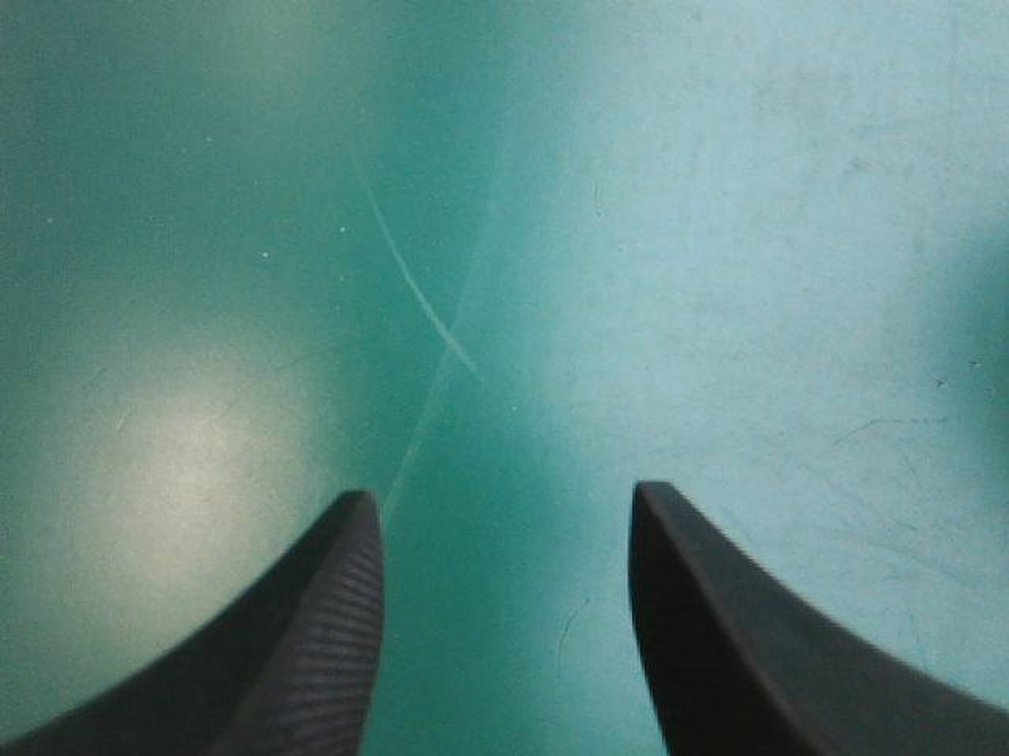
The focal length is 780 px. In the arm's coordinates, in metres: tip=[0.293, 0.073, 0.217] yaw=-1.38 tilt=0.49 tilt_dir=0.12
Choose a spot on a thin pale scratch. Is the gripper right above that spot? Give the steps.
Thin pale scratch: pixel (453, 345)
Where the gripper would land: (488, 484)
Gap right in the picture ~ -0.011 m
Gap up in the picture ~ 0.048 m
Picture right, in the arm's axes = (cos(yaw), sin(yaw)) = (cos(-1.38), sin(-1.38)) = (0.190, -0.982)
Picture up, in the arm's axes = (-sin(yaw), cos(yaw)) = (0.982, 0.190)
Move = gap right * picture right + gap up * picture up = -0.011 * (0.190, -0.982) + 0.048 * (0.982, 0.190) = (0.045, 0.020) m
Goal = tip + move = (0.293, 0.073) + (0.045, 0.020) = (0.338, 0.093) m
Distance to move = sqrt(0.045**2 + 0.020**2) = 0.049 m
Lined up (within 0.02 m)? 0.049 >= 0.02, so no
